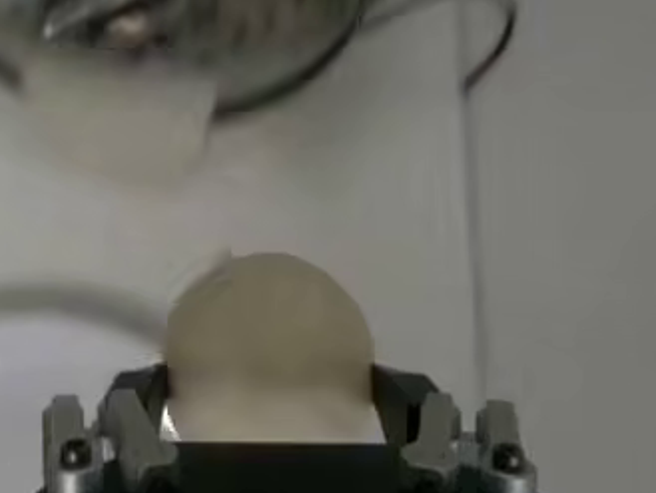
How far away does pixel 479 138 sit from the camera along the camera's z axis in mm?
589

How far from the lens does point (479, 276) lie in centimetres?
56.2

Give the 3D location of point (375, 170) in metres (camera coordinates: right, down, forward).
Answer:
(0.037, -0.063, 0.546)

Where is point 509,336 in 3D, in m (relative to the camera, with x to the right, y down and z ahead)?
(0.146, 0.073, 0.562)

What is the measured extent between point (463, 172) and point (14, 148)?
36.4cm

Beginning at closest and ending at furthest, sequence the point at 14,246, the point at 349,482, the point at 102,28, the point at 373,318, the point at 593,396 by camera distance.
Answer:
the point at 349,482 → the point at 102,28 → the point at 14,246 → the point at 373,318 → the point at 593,396

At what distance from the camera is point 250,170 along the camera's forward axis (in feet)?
1.65

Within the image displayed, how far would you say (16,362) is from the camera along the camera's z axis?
0.40 meters

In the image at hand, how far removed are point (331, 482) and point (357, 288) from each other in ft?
1.21

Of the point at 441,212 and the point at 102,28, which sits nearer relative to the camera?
the point at 102,28

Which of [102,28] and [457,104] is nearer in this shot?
[102,28]

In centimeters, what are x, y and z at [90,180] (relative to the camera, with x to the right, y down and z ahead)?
(-17.2, -4.8, 45.4)

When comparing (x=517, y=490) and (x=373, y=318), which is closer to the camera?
(x=517, y=490)

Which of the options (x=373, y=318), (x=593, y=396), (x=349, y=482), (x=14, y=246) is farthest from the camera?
(x=593, y=396)

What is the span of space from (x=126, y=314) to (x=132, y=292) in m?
0.02

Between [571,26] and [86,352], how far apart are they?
54.0 centimetres

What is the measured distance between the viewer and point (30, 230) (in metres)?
0.43

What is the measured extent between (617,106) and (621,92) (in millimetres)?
17

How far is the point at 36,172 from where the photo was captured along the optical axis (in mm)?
440

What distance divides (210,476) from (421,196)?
0.43 m

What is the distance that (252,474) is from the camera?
15.3 cm

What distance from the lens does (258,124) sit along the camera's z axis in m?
0.51

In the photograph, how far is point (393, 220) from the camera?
543 millimetres
